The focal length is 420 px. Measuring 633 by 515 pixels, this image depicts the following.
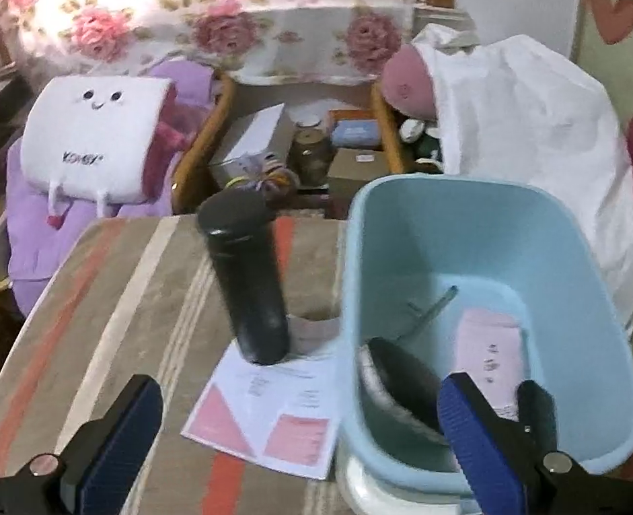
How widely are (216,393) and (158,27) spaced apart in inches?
40.56

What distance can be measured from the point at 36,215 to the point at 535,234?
1.049 m

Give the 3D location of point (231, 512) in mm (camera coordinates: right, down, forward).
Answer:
(-82, 251, 346)

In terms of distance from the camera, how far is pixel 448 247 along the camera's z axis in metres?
0.510

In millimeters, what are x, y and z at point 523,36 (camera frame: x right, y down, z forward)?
(556, -589, 890)

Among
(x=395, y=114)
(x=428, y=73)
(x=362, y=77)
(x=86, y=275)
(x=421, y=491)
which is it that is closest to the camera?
(x=421, y=491)

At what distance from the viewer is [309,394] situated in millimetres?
430

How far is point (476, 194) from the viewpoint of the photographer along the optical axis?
0.454m

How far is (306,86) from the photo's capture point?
112.0cm

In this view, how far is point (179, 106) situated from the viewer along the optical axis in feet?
2.958

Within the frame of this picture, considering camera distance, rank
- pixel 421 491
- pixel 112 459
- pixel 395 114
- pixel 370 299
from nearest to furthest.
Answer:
pixel 112 459, pixel 421 491, pixel 370 299, pixel 395 114

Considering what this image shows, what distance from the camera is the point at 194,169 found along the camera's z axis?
33.54 inches

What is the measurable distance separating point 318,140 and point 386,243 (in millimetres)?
651

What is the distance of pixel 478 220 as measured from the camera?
1.565 feet

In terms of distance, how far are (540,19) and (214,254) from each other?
1.130 meters

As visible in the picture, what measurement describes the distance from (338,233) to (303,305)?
0.145m

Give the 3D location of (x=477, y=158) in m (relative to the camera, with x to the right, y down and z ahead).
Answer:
(0.308, -0.188, 0.733)

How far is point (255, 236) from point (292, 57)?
88.6 centimetres

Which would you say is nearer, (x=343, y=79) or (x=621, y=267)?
(x=621, y=267)

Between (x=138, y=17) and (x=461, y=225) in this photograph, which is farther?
(x=138, y=17)

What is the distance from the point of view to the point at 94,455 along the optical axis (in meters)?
0.070

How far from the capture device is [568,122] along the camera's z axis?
0.718 meters

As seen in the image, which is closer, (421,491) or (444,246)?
(421,491)
